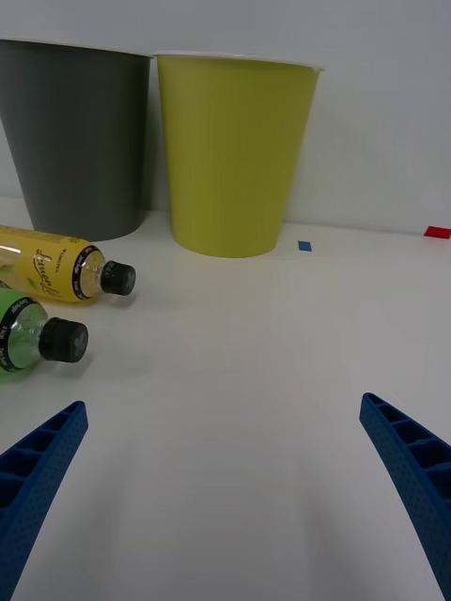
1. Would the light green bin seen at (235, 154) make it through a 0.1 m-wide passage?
No.
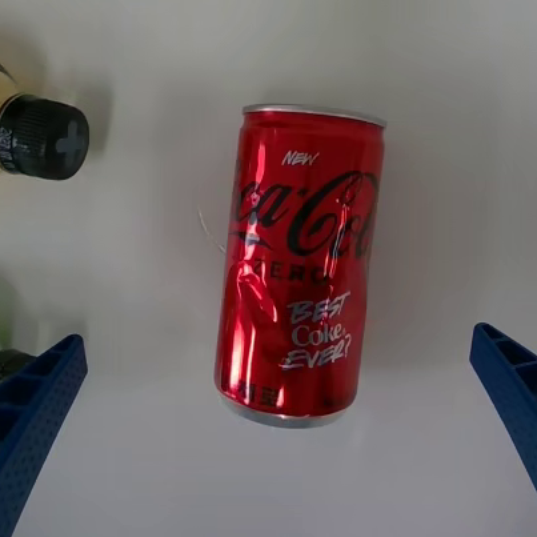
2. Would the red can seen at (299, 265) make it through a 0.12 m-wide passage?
Yes.
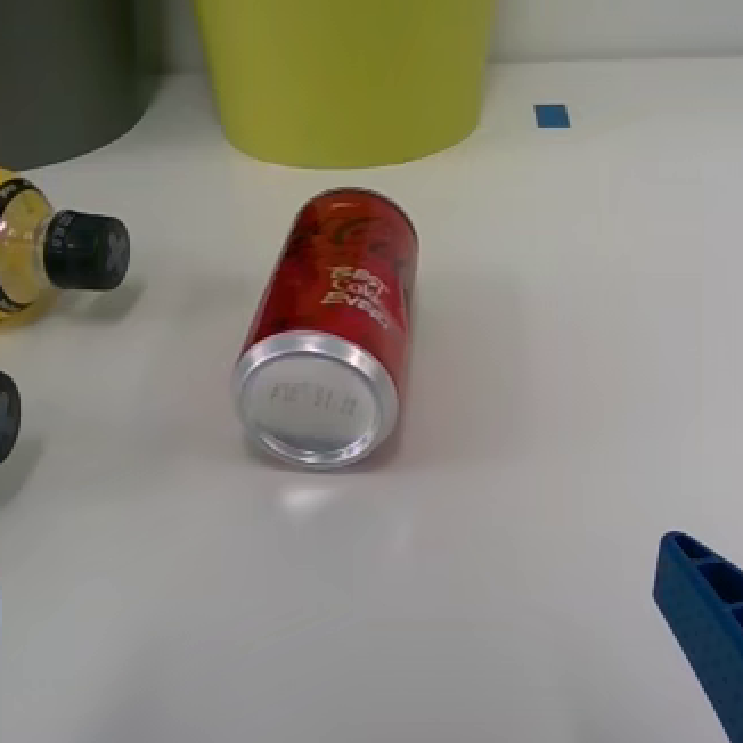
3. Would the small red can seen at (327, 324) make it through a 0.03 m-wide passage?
No.
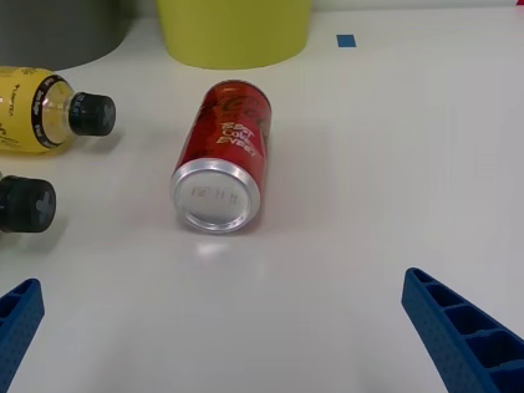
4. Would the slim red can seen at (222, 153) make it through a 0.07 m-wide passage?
Yes.
